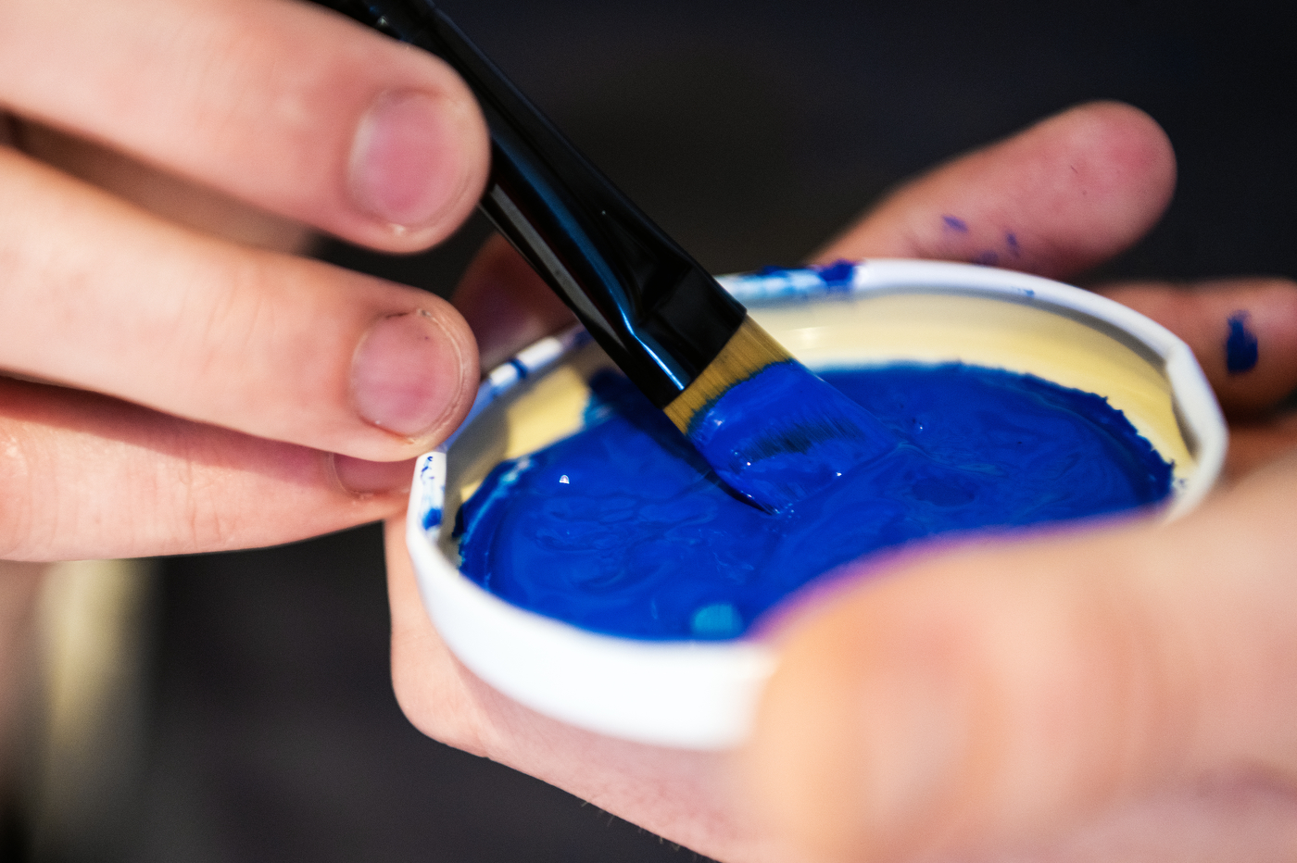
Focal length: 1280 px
[request] Estimate the distance from the camera to the paint-covered bristle at pixel (775, 424). Report lengths in cm. Round it.
[reply] 10cm
[request] Find the distance between pixel (1184, 619) and the camera. Report lengths in cm. Round it.
[reply] 7cm
[request] Does pixel (497, 650) fall at a range of less than 4cm from the camera? Return a boolean.
[reply] false
[request] Work out how far pixel (159, 131) is from the camera's viewpoint. Report lengths in cm. Round it.
[reply] 10cm
[request] How far does pixel (537, 569) sit from the paint-covered bristle at pixel (775, 424), in cm? Round it.
[reply] 2cm
